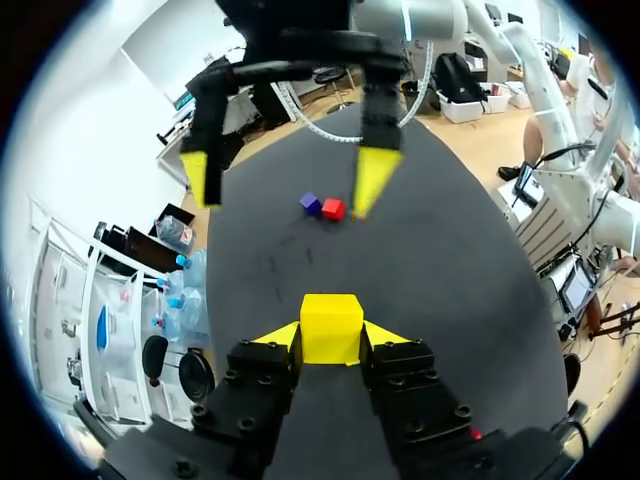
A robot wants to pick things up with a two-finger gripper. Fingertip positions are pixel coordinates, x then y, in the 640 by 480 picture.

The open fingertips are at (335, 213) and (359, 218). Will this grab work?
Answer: No

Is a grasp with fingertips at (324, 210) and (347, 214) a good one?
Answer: Yes

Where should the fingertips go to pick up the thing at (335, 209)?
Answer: [[330, 227], [339, 199]]

